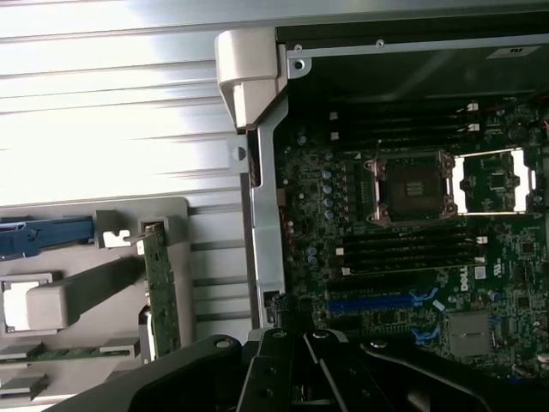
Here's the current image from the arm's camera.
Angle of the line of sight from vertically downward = 1°
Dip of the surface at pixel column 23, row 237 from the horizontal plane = 84°
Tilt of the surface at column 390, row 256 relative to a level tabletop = 3°
